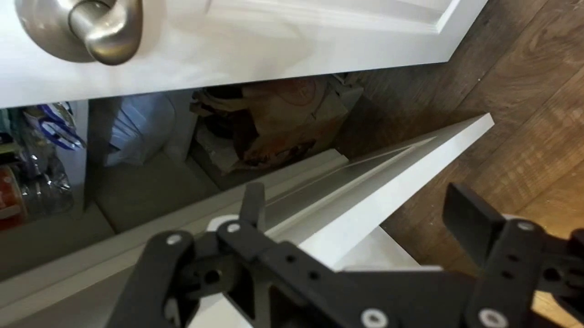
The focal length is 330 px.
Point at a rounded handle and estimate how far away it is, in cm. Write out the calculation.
Location: (106, 26)
Endpoints: (73, 32), (142, 32)
Apparent span = 142 - 73 = 69 px
Actual span: about 4.0 cm
Depth = focal length * actual span / apparent span = 330 * 4.0 / 69 = 19.1 cm
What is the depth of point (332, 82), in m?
1.03
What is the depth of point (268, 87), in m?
0.83
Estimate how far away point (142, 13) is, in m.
0.20
